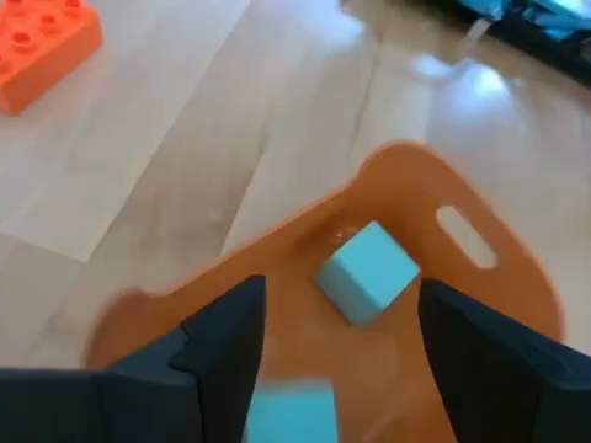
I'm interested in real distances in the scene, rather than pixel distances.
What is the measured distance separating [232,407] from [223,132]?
0.165m

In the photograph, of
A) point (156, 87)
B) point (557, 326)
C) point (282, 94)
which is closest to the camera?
point (557, 326)

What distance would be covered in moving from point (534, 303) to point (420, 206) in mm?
59

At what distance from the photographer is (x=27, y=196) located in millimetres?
171

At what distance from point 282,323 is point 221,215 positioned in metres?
0.059

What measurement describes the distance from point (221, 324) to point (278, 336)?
0.098 m

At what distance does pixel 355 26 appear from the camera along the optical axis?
0.288 metres

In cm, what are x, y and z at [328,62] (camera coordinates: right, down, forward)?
(2.2, -10.5, 26.3)

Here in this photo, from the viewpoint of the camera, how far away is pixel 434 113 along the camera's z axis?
0.273 metres

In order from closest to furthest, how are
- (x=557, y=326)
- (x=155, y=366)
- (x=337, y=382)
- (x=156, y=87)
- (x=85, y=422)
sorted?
(x=85, y=422), (x=155, y=366), (x=557, y=326), (x=337, y=382), (x=156, y=87)

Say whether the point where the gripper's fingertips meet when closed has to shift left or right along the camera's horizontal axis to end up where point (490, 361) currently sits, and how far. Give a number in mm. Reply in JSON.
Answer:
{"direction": "right", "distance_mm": 21}

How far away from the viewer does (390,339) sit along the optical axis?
0.590ft

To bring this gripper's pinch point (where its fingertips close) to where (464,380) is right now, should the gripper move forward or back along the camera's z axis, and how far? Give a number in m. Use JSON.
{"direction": "back", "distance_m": 0.031}

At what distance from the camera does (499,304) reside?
162mm

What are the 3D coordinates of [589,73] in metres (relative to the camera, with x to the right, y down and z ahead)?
(0.257, -0.130, 0.338)

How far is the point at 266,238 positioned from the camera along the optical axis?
0.146 meters

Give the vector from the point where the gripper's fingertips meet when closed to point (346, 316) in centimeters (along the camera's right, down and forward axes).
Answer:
(0.9, 2.2, 6.7)

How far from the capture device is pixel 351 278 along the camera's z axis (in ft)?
0.524

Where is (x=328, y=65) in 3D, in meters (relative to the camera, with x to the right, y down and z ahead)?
(0.022, -0.102, 0.261)

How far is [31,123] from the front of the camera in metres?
0.184

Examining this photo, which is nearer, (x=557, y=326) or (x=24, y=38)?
(x=557, y=326)

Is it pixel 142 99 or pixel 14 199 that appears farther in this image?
pixel 142 99

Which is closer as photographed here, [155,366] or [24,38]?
[155,366]

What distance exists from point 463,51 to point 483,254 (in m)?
0.212

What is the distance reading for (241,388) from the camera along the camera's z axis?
0.264ft

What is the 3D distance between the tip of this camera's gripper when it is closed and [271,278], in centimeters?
7.2

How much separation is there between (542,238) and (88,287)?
0.859 ft
